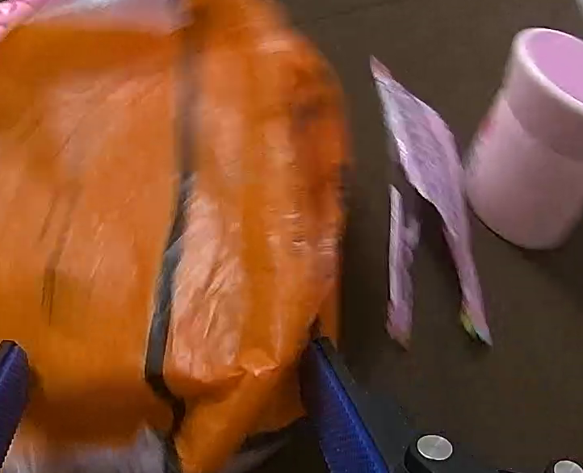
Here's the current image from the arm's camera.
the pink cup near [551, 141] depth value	14.6cm
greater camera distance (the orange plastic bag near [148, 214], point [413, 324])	point [413, 324]
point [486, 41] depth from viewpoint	26.3cm
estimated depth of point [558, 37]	15.3cm
